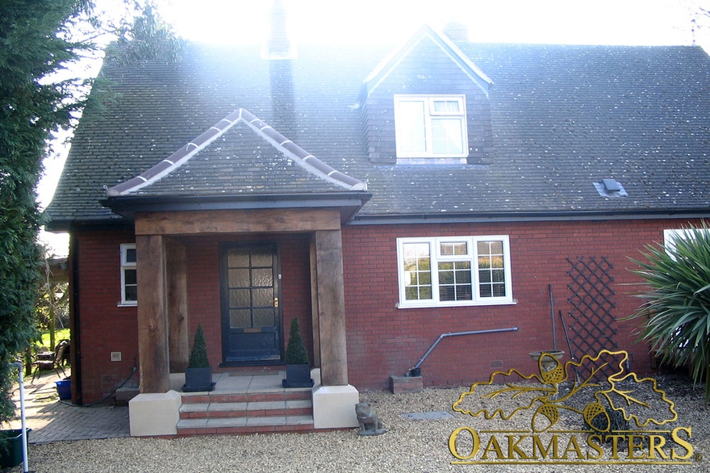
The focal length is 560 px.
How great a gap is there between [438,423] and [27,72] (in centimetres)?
703

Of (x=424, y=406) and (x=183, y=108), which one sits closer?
(x=424, y=406)

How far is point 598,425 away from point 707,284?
2187mm

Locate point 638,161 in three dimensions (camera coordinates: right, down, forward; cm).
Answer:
(613, -161, 1202)

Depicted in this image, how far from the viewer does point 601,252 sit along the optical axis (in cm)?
1102

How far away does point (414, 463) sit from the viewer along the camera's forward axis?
643 cm

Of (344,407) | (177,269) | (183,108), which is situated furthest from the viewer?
(183,108)

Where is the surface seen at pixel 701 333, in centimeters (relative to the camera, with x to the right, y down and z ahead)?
(410, 115, 658)

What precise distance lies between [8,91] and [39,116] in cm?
41

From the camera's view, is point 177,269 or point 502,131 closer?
point 177,269

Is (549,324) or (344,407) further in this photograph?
(549,324)

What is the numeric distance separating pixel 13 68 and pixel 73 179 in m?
4.66

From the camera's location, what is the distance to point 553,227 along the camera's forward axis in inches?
430

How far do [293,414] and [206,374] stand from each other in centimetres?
146

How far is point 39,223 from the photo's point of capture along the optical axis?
6.96 m

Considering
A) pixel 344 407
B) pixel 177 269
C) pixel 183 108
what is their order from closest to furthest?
1. pixel 344 407
2. pixel 177 269
3. pixel 183 108

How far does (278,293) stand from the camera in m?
10.7

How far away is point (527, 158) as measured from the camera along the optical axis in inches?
467

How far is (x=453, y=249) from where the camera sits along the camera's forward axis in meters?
10.7

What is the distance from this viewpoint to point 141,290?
305 inches

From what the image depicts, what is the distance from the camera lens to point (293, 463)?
21.6ft

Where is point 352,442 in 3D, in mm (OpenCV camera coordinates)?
(-37, 2690, 7258)

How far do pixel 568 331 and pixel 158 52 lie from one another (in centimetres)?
946
